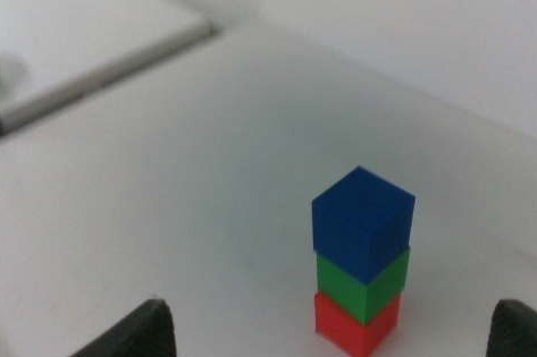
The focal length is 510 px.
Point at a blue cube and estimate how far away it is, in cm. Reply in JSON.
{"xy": [363, 209], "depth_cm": 33.9}
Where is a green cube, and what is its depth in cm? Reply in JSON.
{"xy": [361, 299], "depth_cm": 36.4}
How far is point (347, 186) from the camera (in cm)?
35.4
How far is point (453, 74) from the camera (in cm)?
65.4
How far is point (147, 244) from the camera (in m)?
0.517
